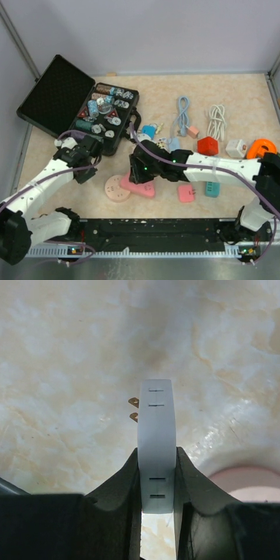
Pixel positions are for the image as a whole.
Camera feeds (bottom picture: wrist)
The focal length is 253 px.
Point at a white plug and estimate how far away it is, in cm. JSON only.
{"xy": [157, 426], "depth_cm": 10.6}
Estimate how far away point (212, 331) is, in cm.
17.5
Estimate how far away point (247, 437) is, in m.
0.206
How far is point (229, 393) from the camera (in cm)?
19.2
